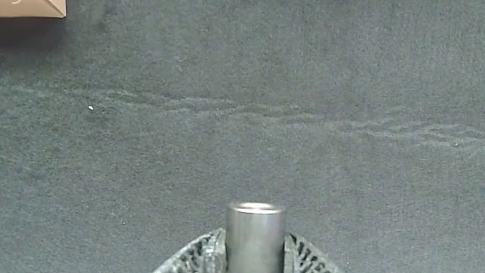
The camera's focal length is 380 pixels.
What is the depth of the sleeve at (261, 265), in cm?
12.9
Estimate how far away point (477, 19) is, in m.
0.288
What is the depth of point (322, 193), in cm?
28.2
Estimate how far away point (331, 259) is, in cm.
28.4
